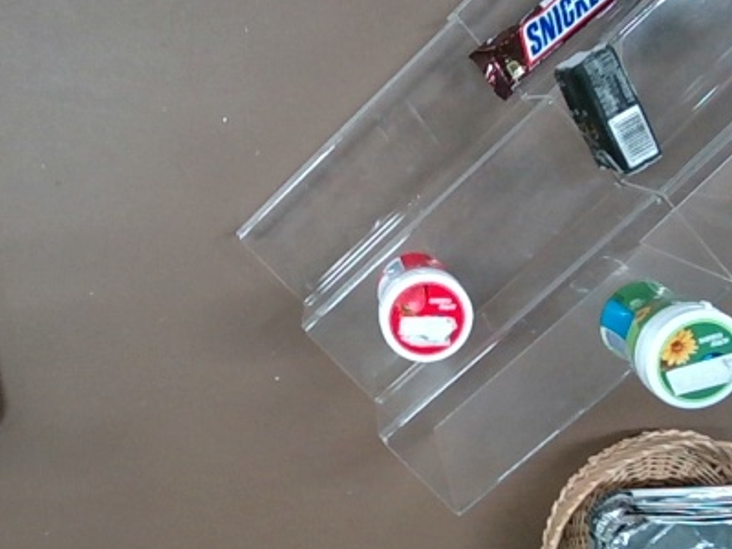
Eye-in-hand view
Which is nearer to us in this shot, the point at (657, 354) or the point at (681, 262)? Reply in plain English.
Of the point at (657, 354) and the point at (681, 262), nearest the camera position is the point at (657, 354).
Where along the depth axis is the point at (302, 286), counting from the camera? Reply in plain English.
The point at (302, 286) appears at a camera distance of 58.4 centimeters.
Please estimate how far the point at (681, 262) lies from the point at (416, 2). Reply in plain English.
A straight line from the point at (681, 262) to the point at (416, 2) would be 28.1 centimeters long.
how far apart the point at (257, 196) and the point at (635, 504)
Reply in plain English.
Taking depth into account, the point at (257, 196) and the point at (635, 504) are 38.8 centimeters apart.
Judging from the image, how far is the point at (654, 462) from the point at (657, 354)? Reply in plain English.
The straight-line distance between the point at (654, 462) and the point at (657, 354) is 29.5 centimeters.
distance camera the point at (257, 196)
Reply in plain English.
From the lens, the point at (257, 196) is about 57.1 centimeters away.
